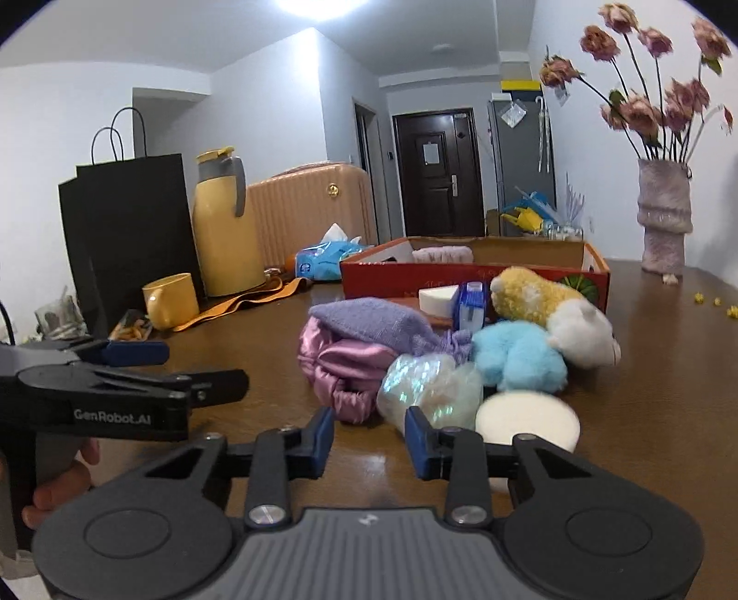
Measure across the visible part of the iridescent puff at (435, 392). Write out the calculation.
Physical size: about 6.3 cm
Endpoints: (378, 395), (482, 391)
Size in pixels = sqrt((482 - 378)^2 + (395 - 391)^2) = 104 px
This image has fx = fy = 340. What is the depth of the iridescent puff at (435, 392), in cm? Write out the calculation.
Distance = focal length * physical size / size in pixels = 340 * 6.3 / 104 = 20.6 cm
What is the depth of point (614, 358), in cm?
21.9
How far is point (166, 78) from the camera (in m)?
2.24
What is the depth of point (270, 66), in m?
2.50
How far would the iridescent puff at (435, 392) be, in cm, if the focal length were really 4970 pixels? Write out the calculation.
Distance = focal length * physical size / size in pixels = 4970 * 6.3 / 104 = 301.1 cm
